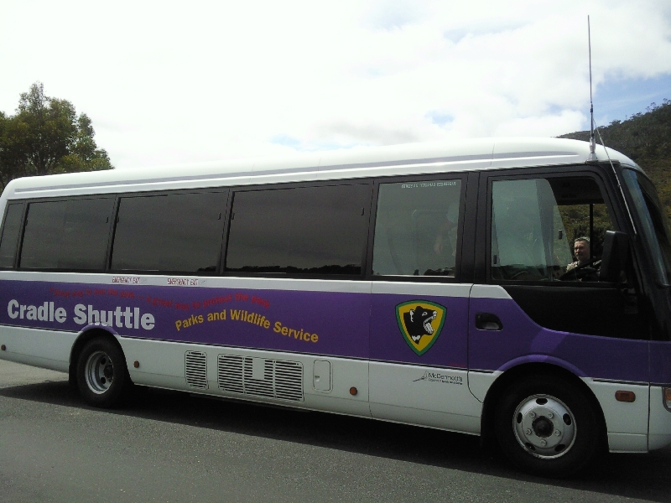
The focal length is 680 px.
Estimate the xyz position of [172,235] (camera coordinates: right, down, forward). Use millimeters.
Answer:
(-1901, -181, 7922)

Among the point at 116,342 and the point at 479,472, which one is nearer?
the point at 479,472

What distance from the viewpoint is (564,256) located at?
5582mm

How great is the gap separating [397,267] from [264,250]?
5.27 ft

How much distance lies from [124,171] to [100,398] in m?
2.85

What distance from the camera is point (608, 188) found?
543 cm

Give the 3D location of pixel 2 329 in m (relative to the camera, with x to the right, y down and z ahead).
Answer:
(-4.51, 1.05, 9.23)

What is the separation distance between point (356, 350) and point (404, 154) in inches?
75.2

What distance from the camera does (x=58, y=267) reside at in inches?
348

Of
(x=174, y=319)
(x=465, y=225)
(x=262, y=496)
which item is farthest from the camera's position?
(x=174, y=319)

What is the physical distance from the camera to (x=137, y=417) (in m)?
7.99

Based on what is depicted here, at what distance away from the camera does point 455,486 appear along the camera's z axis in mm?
5309

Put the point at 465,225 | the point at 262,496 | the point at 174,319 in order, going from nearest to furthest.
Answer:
the point at 262,496 < the point at 465,225 < the point at 174,319

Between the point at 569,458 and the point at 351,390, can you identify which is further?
the point at 351,390

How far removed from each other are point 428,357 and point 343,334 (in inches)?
35.2

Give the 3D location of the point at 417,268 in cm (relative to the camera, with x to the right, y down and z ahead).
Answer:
(74, 16, 619)

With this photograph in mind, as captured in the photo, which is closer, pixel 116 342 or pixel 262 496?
pixel 262 496

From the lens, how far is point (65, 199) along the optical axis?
906 cm

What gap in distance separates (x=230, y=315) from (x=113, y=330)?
1.87 m

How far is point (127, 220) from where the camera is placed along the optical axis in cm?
841

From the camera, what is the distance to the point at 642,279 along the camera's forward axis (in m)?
5.17

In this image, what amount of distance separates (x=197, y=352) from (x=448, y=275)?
3076mm

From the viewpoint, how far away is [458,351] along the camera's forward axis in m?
5.85
